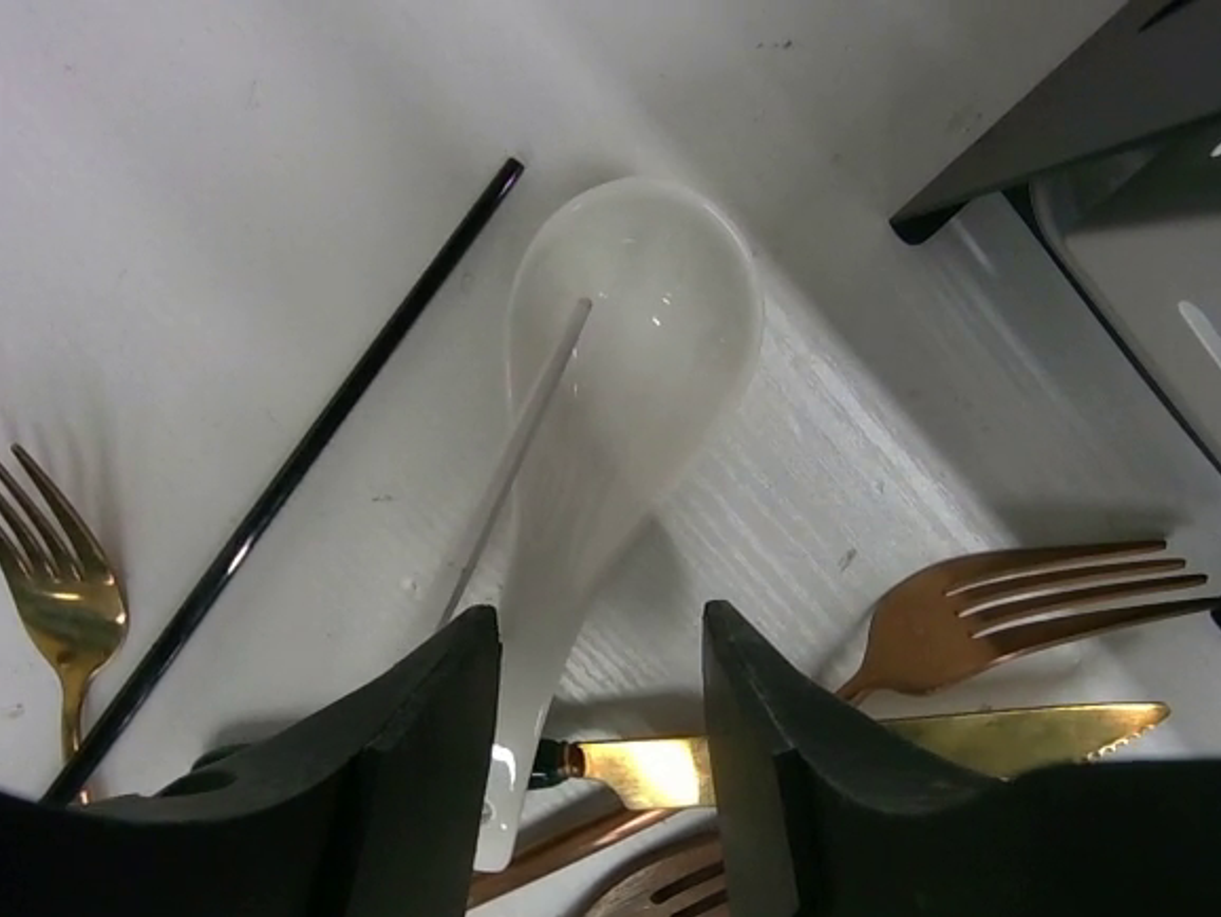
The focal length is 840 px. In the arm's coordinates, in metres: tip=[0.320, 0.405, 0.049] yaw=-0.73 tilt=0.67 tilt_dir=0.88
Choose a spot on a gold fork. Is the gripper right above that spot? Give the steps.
Gold fork: pixel (47, 573)
Going straight down, the gripper lands at: (606, 590)
Gap right in the image ≈ -0.116 m
Gap up in the image ≈ 0.004 m
Image right, in the arm's axes = (cos(yaw), sin(yaw)) = (cos(-0.73), sin(-0.73)) = (0.745, -0.667)
Image up, in the arm's axes = (-sin(yaw), cos(yaw)) = (0.667, 0.745)
Move = gap right × image right + gap up × image up = -0.116 × (0.745, -0.667) + 0.004 × (0.667, 0.745) = (-0.084, 0.080) m
Target = tip + move = (0.320, 0.405) + (-0.084, 0.080) = (0.236, 0.485) m
Distance to move = √((-0.084)² + 0.080²) = 0.116 m
Lined up (within 0.02 m)? 0.116 ≥ 0.02, so no
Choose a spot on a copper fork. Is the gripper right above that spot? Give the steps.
Copper fork: pixel (1027, 603)
Going straight down, the gripper lands at: (606, 590)
Gap right in the image ≈ 0.079 m
Gap up in the image ≈ 0.001 m
Image right, in the arm's axes = (cos(yaw), sin(yaw)) = (cos(-0.73), sin(-0.73)) = (0.745, -0.667)
Image up, in the arm's axes = (-sin(yaw), cos(yaw)) = (0.667, 0.745)
Move = gap right × image right + gap up × image up = 0.079 × (0.745, -0.667) + 0.001 × (0.667, 0.745) = (0.060, -0.052) m
Target = tip + move = (0.320, 0.405) + (0.060, -0.052) = (0.380, 0.353) m
Distance to move = √(0.060² + (-0.052)²) = 0.079 m
Lined up (within 0.02 m)? 0.079 ≥ 0.02, so no
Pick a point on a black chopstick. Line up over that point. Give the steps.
Black chopstick: pixel (309, 444)
Going straight down, the gripper lands at: (606, 590)
Gap right in the image ≈ -0.058 m
Gap up in the image ≈ 0.030 m
Image right, in the arm's axes = (cos(yaw), sin(yaw)) = (cos(-0.73), sin(-0.73)) = (0.745, -0.667)
Image up, in the arm's axes = (-sin(yaw), cos(yaw)) = (0.667, 0.745)
Move = gap right × image right + gap up × image up = -0.058 × (0.745, -0.667) + 0.030 × (0.667, 0.745) = (-0.023, 0.061) m
Target = tip + move = (0.320, 0.405) + (-0.023, 0.061) = (0.297, 0.466) m
Distance to move = √((-0.023)² + 0.061²) = 0.065 m
Lined up to begin with (within 0.02 m)? 0.065 ≥ 0.02, so no
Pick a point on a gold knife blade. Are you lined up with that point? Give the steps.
Gold knife blade: pixel (1023, 738)
Going straight down, the gripper lands at: (606, 590)
Gap right in the image ≈ 0.081 m
Gap up in the image ≈ -0.027 m
Image right, in the arm's axes = (cos(yaw), sin(yaw)) = (cos(-0.73), sin(-0.73)) = (0.745, -0.667)
Image up, in the arm's axes = (-sin(yaw), cos(yaw)) = (0.667, 0.745)
Move = gap right × image right + gap up × image up = 0.081 × (0.745, -0.667) + (-0.027) × (0.667, 0.745) = (0.042, -0.074) m
Target = tip + move = (0.320, 0.405) + (0.042, -0.074) = (0.362, 0.331) m
Distance to move = √(0.042² + (-0.074)²) = 0.085 m
Lined up (within 0.02 m)? 0.085 ≥ 0.02, so no
